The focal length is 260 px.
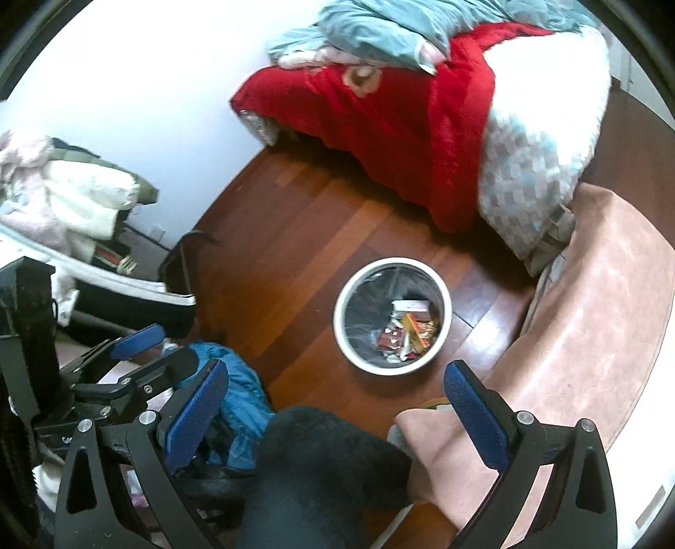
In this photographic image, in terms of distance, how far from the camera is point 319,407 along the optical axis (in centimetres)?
78.5

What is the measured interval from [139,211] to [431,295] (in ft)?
5.04

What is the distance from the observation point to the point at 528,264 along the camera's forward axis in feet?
2.03

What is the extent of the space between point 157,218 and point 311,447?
152.4 cm

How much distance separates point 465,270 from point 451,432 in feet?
1.86

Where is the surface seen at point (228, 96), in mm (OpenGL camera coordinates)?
(-604, 1069, -1074)

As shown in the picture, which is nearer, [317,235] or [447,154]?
[447,154]

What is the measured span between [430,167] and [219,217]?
4.285ft

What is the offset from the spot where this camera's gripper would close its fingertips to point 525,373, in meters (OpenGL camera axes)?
(0.232, -0.068, -0.116)

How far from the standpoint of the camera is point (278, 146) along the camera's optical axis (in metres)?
1.46

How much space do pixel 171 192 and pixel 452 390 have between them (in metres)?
1.63

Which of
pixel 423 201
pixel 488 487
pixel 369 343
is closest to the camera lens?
pixel 488 487

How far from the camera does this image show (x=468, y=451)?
236mm

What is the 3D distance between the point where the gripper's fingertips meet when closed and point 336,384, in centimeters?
71.7

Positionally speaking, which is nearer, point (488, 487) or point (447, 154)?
point (488, 487)

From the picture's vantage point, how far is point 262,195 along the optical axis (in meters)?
1.33

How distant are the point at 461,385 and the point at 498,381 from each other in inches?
11.20

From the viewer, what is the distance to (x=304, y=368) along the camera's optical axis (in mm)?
861

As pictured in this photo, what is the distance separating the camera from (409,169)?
0.66 meters

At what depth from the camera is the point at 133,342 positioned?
0.17 metres

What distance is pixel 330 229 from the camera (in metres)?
1.03

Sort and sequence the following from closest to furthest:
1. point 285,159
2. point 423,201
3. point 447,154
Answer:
point 447,154 < point 423,201 < point 285,159

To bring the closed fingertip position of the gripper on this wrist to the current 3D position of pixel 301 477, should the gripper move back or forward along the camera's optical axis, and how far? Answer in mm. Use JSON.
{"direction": "forward", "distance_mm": 163}

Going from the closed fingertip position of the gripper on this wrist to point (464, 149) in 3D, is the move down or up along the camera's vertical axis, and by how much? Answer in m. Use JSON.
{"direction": "up", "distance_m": 0.327}

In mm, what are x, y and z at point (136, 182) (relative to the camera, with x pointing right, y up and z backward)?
(-704, 370, -660)

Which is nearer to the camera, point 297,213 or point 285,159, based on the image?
point 297,213

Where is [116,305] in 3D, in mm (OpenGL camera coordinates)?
(-655, -53, -570)
